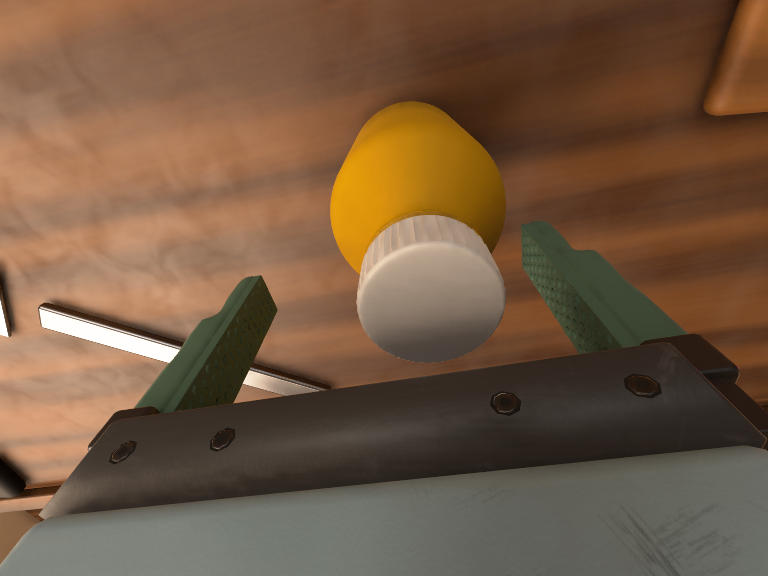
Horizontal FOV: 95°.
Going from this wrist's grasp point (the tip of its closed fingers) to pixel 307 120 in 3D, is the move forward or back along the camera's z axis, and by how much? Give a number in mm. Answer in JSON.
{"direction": "forward", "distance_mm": 34}

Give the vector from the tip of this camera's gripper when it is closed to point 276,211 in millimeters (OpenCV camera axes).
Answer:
(-68, -39, 62)

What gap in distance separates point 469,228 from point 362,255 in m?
0.038

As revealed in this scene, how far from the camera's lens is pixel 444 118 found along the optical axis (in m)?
0.131

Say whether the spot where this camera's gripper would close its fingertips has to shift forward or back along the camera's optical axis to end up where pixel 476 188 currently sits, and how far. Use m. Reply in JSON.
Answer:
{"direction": "back", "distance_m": 0.048}

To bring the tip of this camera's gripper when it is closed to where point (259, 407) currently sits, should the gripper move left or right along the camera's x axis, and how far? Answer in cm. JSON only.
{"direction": "left", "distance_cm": 2.7}

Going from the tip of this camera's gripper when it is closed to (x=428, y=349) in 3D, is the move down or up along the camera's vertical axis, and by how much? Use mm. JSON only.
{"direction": "down", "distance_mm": 23}

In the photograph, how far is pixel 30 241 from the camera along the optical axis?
9.04 inches

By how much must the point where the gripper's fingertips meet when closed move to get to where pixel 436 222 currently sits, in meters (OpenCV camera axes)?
(0.009, -0.007, -0.073)

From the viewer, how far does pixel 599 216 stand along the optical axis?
211 millimetres

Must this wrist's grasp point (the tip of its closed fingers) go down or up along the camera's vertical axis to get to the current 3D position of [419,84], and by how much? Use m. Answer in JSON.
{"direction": "up", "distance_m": 0.095}

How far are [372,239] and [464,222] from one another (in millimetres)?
23

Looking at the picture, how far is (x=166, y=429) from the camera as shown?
69 millimetres

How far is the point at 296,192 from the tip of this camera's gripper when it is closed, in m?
0.092

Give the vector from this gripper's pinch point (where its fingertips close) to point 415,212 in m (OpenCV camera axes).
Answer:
(0.005, -0.011, -0.066)

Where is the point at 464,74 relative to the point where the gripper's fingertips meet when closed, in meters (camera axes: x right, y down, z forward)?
(0.038, -0.098, 0.022)

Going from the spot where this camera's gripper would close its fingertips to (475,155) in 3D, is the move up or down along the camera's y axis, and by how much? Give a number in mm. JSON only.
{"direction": "up", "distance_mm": 33}

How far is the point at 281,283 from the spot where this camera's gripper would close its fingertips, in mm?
116

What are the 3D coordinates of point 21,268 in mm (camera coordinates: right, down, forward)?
(-249, -13, 241)

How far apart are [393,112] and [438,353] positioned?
107 millimetres
